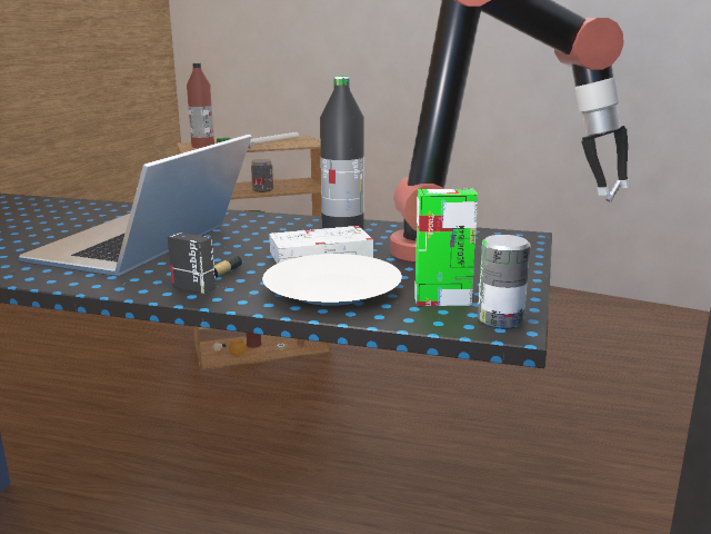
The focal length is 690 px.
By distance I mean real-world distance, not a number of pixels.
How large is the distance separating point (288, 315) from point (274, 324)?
0.078 feet

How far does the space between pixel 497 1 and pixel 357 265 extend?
0.50 meters

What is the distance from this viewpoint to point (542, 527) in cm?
194.3

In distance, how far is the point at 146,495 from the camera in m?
2.08

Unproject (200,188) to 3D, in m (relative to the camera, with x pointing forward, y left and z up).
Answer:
(1.298, 0.291, 0.147)

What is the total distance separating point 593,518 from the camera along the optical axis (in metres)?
1.98

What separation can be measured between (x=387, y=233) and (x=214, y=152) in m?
0.38

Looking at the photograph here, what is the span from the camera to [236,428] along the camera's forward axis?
95.43 inches

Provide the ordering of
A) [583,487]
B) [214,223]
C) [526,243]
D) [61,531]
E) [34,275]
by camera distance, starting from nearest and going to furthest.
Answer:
1. [526,243]
2. [34,275]
3. [214,223]
4. [61,531]
5. [583,487]

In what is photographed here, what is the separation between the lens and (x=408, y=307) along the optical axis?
1.05 metres

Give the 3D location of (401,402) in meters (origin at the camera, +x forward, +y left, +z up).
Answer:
(2.590, -0.173, -0.506)

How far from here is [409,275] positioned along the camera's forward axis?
1.19 metres

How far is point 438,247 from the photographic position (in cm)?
102.6

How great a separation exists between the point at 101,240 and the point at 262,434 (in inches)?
48.58

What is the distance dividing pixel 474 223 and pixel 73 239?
0.80 metres

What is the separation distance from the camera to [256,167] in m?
2.69

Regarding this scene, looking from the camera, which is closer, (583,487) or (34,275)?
(34,275)

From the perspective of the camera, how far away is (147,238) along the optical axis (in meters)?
1.21

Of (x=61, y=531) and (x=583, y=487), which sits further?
(x=583, y=487)

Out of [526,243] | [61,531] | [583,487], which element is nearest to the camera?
[526,243]

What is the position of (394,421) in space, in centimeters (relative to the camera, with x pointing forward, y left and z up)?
(246.7, -14.1, -54.9)

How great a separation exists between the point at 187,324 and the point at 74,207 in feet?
2.42
